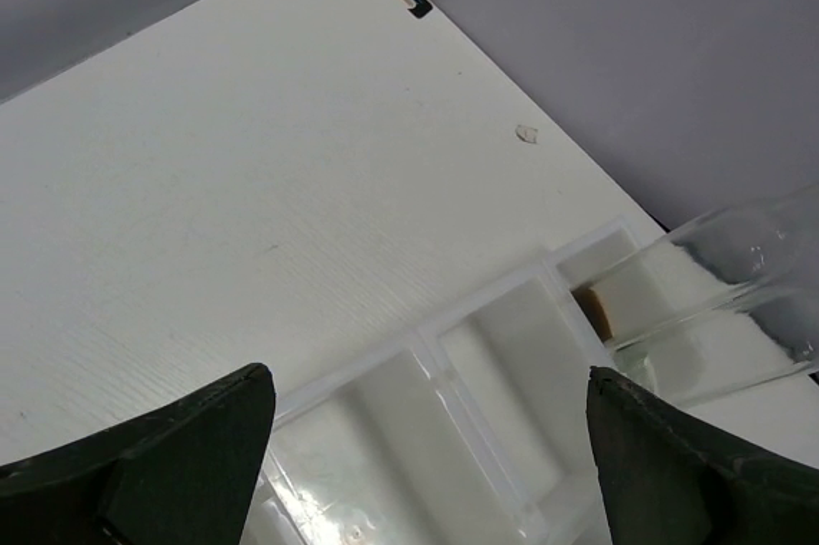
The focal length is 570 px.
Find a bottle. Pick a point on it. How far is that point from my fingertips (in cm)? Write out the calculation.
Where the fingertips would meet: pixel (427, 377), depth ≈ 14.9 cm
Bottle: pixel (732, 250), depth ≈ 34.1 cm
Ahead = object depth − fingertip depth = 34.1 − 14.9 = 19.2 cm
Right of the fingertips ≈ 17.8 cm
Down from the fingertips ≈ -5.6 cm
Straight-line distance = √(ahead² + right² + down²) = √(19.2² + 17.8² + (-5.6)²) = 26.8 cm
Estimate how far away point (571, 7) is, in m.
0.534
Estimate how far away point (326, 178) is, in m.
0.423
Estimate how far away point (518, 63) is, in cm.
59.1
